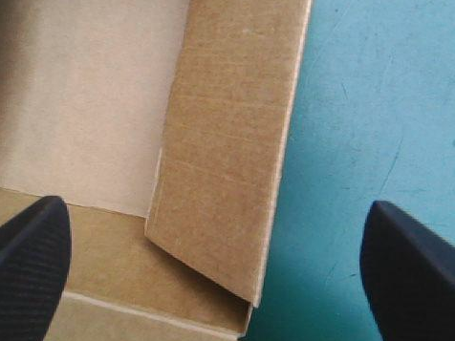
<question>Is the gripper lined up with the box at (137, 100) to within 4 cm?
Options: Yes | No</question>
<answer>No</answer>
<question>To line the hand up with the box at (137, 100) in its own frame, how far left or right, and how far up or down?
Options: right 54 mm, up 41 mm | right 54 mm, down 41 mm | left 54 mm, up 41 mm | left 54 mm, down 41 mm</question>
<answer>left 54 mm, down 41 mm</answer>
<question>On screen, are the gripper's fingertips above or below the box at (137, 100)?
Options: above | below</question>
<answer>below</answer>
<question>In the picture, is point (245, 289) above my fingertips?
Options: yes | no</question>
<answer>no</answer>
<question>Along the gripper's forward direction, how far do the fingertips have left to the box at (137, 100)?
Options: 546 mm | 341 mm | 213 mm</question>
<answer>213 mm</answer>
